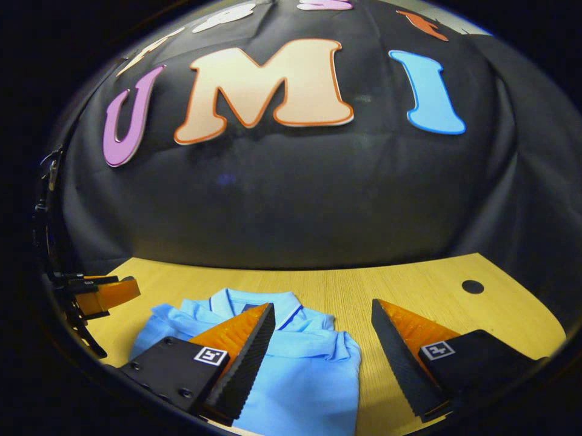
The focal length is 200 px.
Query: Say the depth of pixel column 320, row 357. (in mm)
Result: About 187 millimeters.
Query: Please tell me the depth of pixel column 240, row 228 as seen from the camera. (in mm)
Result: About 390 millimeters.
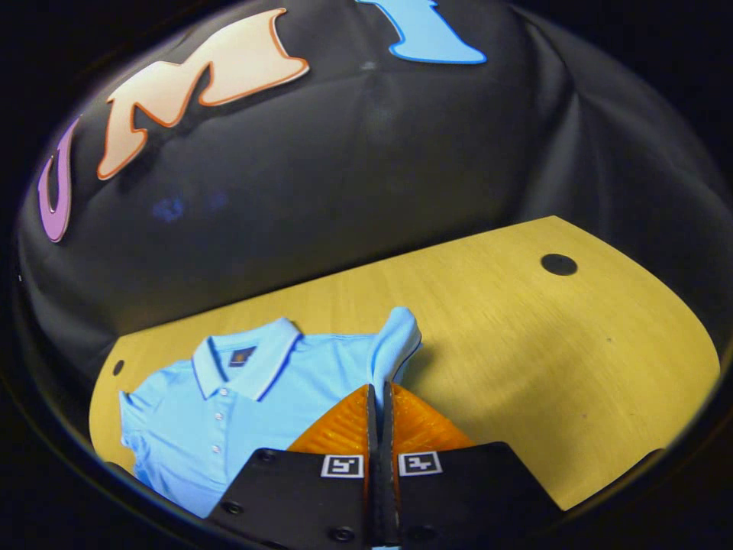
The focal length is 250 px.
Query: Say the depth of pixel column 569, row 211. (in mm)
Result: About 416 millimeters.
Query: Please tell me the depth of pixel column 557, row 252 as seen from the camera. (in mm)
Result: About 276 millimeters.
